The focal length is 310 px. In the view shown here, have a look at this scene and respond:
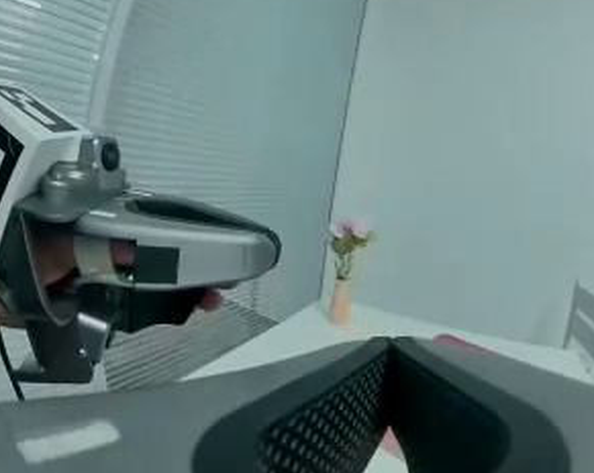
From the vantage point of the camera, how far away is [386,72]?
157.7 centimetres

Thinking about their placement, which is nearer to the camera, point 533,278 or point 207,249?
point 207,249

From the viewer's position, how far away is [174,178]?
87.4 centimetres

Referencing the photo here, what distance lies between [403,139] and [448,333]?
1124 mm

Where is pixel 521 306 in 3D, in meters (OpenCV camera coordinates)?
(1.100, 0.403, 1.290)

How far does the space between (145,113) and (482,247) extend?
1.504m

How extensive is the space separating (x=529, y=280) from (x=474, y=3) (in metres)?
1.616

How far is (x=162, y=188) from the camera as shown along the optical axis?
0.849m

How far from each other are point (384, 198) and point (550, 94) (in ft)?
3.490

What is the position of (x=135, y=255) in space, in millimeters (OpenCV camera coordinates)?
(-78, 10, 152)

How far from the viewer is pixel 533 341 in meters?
1.264

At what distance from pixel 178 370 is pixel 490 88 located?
182.8cm

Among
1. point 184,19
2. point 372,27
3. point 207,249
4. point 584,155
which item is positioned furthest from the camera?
point 372,27

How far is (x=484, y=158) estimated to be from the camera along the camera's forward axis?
132.3cm

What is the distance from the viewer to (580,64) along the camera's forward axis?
965 mm

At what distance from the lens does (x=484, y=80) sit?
50.24 inches

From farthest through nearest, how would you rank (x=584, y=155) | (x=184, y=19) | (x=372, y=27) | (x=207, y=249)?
(x=372, y=27) > (x=584, y=155) > (x=184, y=19) > (x=207, y=249)

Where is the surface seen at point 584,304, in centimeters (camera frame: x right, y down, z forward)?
(112.5, 33.3, 89.9)

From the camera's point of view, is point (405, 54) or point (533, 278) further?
point (405, 54)

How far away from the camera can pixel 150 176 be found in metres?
0.813

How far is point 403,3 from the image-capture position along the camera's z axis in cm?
148.8

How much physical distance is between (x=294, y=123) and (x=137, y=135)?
2.138 feet

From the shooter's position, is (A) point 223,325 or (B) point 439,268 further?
(B) point 439,268
